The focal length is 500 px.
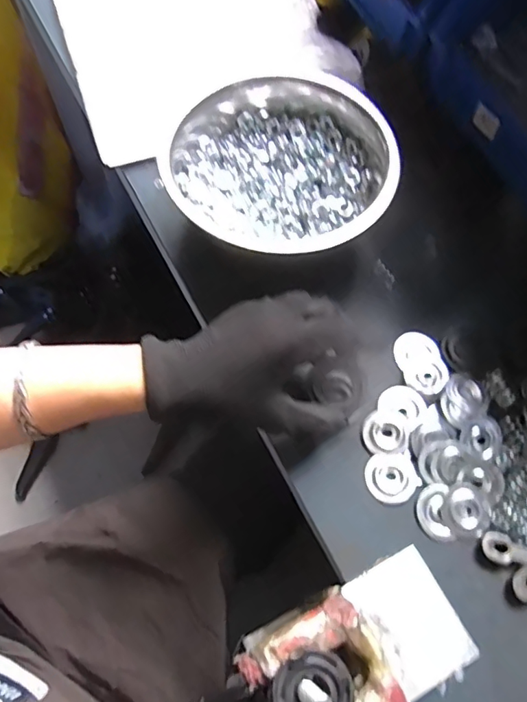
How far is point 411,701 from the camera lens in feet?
0.993

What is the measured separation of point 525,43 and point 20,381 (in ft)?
1.611

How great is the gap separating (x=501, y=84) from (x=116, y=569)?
1.786 feet

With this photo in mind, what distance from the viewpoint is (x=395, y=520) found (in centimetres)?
35.5

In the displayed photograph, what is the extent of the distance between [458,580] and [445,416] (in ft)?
0.382

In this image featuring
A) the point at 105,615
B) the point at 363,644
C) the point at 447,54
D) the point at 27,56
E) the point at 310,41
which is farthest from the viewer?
the point at 27,56

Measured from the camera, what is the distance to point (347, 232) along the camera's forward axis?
375 mm

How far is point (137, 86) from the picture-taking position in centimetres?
78.5

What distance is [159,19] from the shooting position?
28.37 inches

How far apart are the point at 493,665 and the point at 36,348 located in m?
0.368

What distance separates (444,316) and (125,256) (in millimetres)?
725

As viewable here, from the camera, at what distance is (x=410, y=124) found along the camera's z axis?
1.619ft

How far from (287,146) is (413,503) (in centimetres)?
32.1

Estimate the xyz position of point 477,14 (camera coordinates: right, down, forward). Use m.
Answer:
(0.181, -0.285, 0.452)

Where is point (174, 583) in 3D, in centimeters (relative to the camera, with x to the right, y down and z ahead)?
(-7.6, 20.0, 41.7)

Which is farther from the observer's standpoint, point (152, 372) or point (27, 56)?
point (27, 56)

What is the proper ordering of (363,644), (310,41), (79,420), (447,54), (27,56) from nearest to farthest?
(363,644)
(79,420)
(447,54)
(310,41)
(27,56)

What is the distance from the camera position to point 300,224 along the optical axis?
16.38 inches

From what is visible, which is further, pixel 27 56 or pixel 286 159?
pixel 27 56

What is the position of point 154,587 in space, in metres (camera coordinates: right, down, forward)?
(-0.095, 0.205, 0.418)

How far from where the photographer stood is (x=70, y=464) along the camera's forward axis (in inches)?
35.86

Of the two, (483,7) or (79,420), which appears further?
(483,7)

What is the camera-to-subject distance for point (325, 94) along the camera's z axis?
1.452ft
